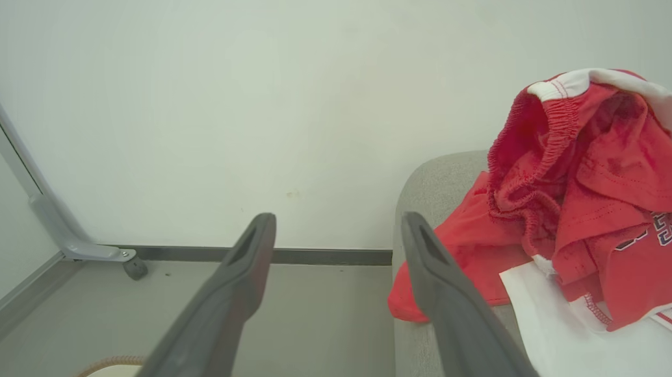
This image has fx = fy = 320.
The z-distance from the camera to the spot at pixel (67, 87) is 66 centimetres.
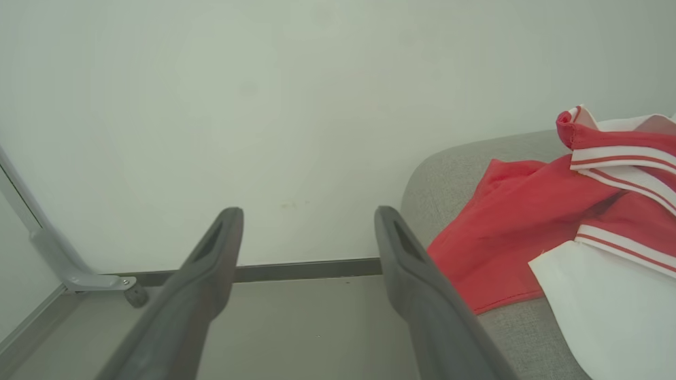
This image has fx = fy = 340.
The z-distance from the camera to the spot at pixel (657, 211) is 25 centimetres.
